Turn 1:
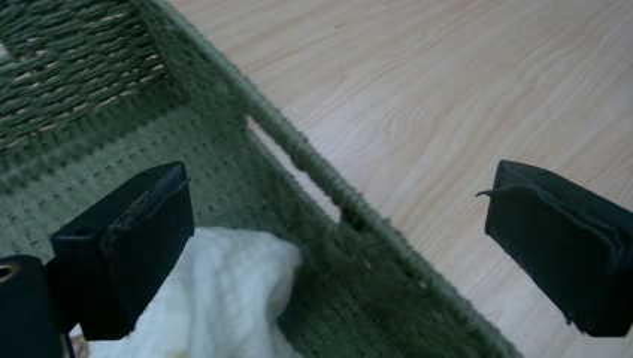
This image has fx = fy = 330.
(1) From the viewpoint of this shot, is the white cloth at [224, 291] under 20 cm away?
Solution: Yes
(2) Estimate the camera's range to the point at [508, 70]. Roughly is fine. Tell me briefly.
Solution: Around 34 cm.
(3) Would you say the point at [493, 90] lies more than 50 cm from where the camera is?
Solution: No
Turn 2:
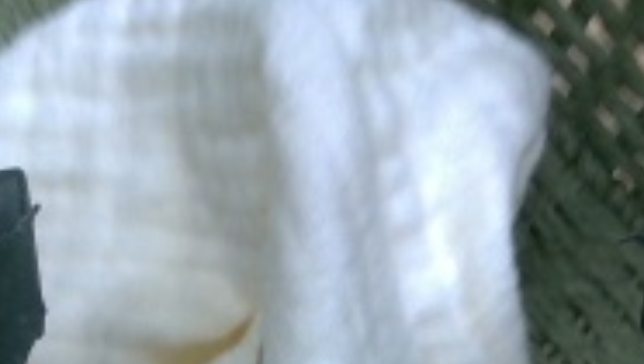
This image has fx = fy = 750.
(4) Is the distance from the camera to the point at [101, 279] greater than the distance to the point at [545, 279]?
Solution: No
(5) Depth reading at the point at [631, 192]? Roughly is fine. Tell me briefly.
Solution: 16 cm, roughly.
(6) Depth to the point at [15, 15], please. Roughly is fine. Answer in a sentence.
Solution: It's 17 cm away.
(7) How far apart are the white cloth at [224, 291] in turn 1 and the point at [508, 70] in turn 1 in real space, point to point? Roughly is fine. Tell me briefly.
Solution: Straight line: 35 cm.
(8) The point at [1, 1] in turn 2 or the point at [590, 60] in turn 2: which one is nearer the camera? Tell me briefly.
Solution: The point at [590, 60] in turn 2.
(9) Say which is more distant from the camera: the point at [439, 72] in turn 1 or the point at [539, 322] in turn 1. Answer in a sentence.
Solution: The point at [439, 72] in turn 1 is deeper.
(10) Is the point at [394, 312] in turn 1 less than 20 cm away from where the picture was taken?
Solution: Yes
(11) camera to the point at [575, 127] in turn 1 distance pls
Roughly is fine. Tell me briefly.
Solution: Around 30 cm.
